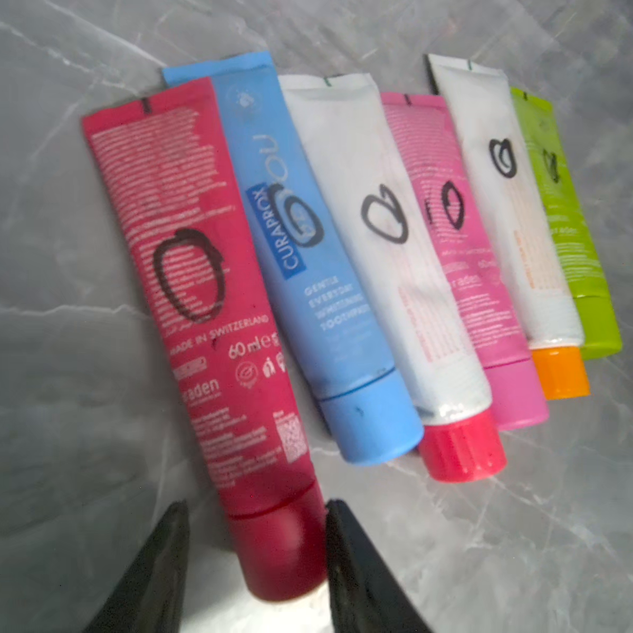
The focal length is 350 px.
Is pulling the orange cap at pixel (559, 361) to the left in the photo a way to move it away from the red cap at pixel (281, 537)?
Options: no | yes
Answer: no
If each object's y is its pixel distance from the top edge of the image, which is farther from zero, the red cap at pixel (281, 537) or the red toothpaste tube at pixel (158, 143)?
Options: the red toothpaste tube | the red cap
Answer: the red cap
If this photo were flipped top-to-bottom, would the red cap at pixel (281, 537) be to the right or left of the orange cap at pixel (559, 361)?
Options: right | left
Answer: left
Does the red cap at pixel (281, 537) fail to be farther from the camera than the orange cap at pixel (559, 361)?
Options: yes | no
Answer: yes
